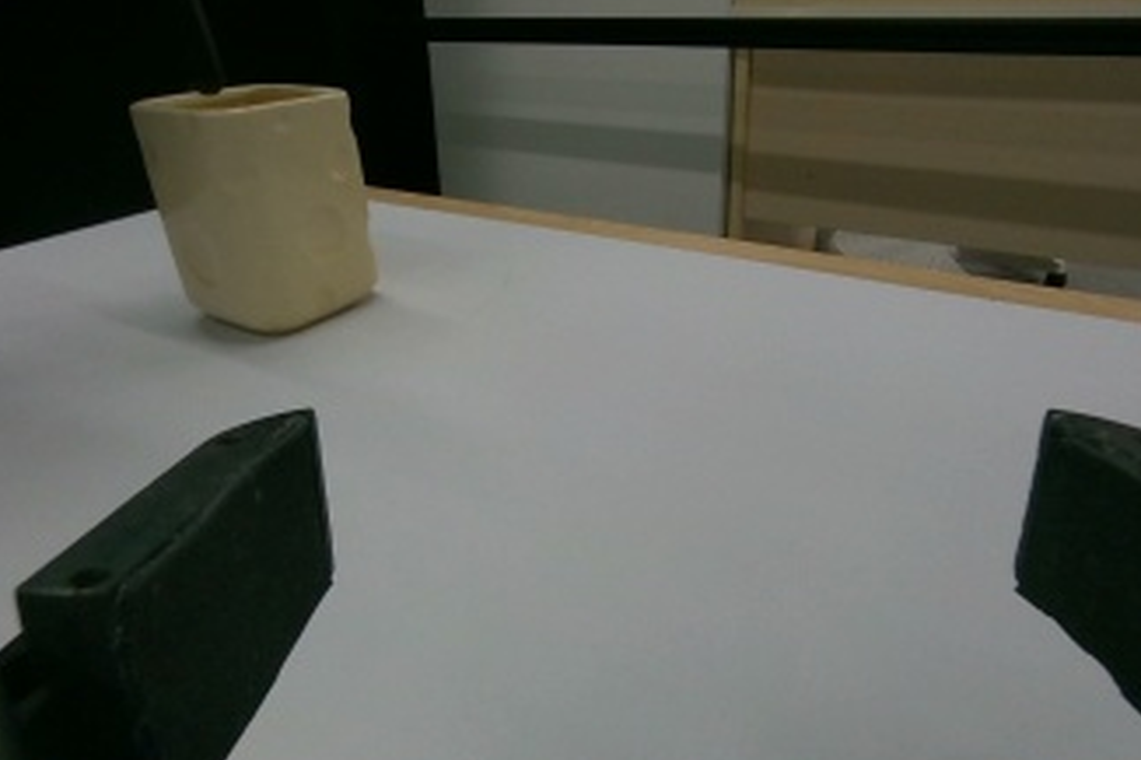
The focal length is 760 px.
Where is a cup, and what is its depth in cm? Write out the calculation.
Location: (246, 148)
Edges: (167, 225), (363, 186)
Size in pixels = √((363 − 167)² + (225 − 186)²) = 200 px
Real size ≈ 9.6 cm
Distance = focal length × real size ÷ size in pixels = 760 × 9.6 ÷ 200 = 36.5 cm
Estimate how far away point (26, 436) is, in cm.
30.4
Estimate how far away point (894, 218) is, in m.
1.429
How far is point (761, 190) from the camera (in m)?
1.530
